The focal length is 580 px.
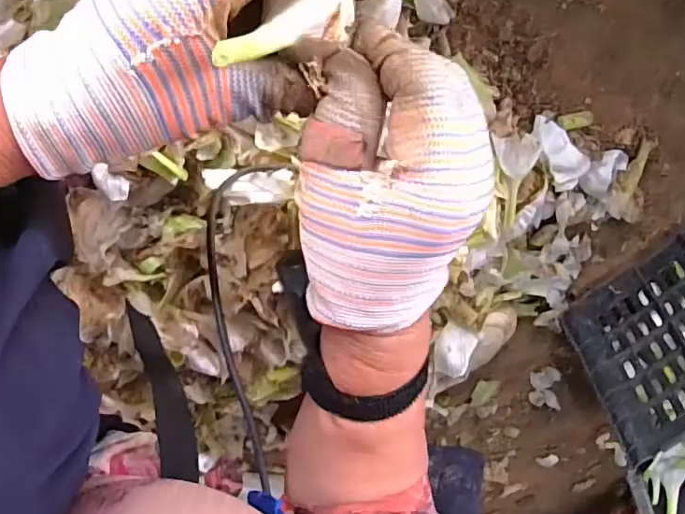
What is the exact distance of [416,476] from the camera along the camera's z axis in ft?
1.12

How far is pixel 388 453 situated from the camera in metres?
0.31

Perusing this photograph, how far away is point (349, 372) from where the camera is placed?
28.0 centimetres

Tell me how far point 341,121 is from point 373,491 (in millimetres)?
218

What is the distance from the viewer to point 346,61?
219 millimetres

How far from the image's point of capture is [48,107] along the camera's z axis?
0.19 m

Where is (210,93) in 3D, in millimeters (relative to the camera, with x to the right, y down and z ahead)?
(-50, -63, 211)

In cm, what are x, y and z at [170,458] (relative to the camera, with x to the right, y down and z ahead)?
(-12.2, 15.4, 40.0)

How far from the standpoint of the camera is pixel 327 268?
246 mm

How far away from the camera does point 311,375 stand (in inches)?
12.16

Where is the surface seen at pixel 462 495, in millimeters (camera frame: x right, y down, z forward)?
(119, 219, 492)

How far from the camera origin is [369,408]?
29.1 cm

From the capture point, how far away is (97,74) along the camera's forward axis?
0.19 metres

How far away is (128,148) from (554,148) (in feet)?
1.37
